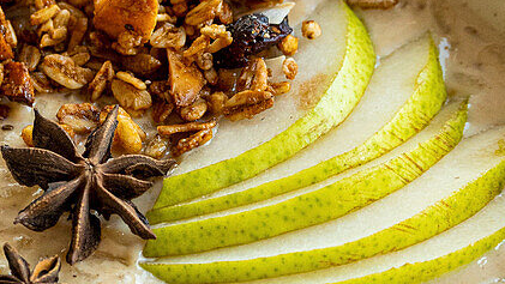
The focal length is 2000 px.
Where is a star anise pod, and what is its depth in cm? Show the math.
Pixel: (82, 181)
Endpoints: (2, 155), (152, 230)
Size in the image = √((152 − 2)² + (230 − 155)²) = 168 px
Real size ≈ 3.1 cm
Depth = focal length × real size / size in the image = 2000 × 3.1 / 168 = 36.9 cm
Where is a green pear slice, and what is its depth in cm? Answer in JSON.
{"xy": [366, 224], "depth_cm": 36.3}
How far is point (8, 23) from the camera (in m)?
0.398
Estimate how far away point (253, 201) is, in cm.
37.0
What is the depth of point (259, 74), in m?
0.382
